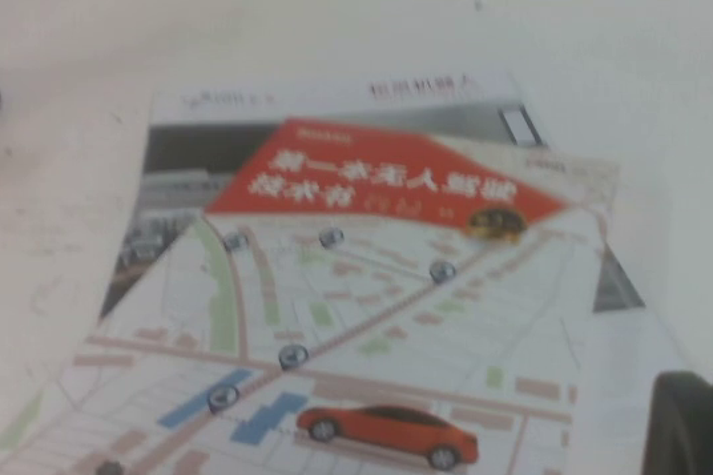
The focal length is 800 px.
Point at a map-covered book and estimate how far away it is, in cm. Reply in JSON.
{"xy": [326, 398], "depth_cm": 28.4}
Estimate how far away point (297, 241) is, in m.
0.356
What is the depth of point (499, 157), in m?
0.410
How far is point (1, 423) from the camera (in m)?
0.288
